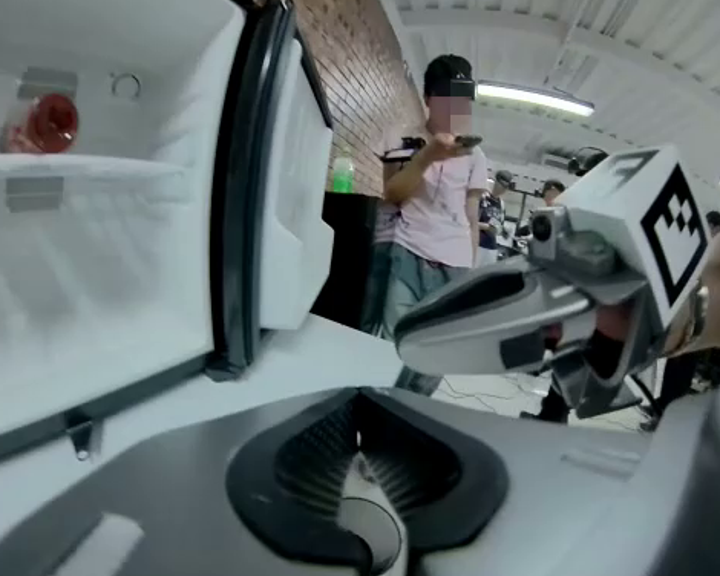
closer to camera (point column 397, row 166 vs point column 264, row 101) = point column 264, row 101
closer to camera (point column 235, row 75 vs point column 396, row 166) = point column 235, row 75
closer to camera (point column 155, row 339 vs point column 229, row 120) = point column 229, row 120
